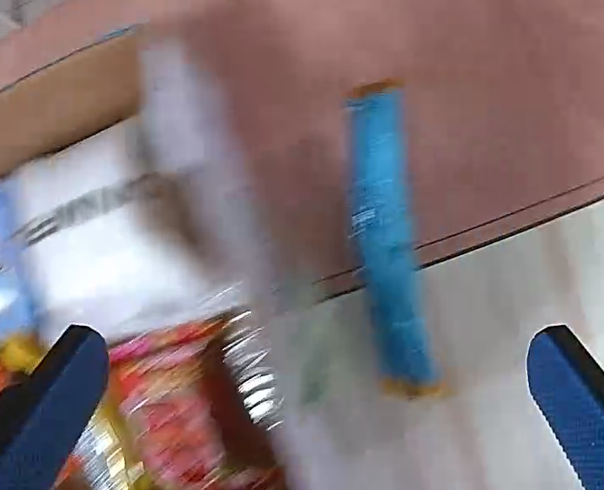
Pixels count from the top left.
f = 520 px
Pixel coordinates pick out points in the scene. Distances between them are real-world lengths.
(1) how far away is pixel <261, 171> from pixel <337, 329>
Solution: 99 mm
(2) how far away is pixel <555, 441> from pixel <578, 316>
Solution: 80 mm
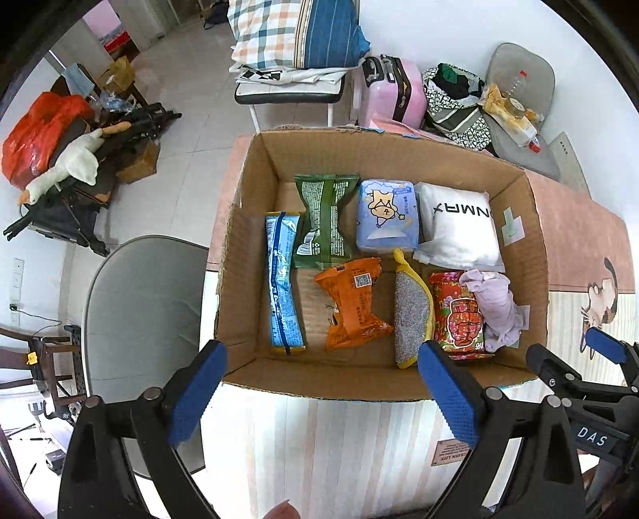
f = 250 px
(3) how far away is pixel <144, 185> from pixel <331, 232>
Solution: 1569 mm
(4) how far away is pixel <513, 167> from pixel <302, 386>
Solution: 346 mm
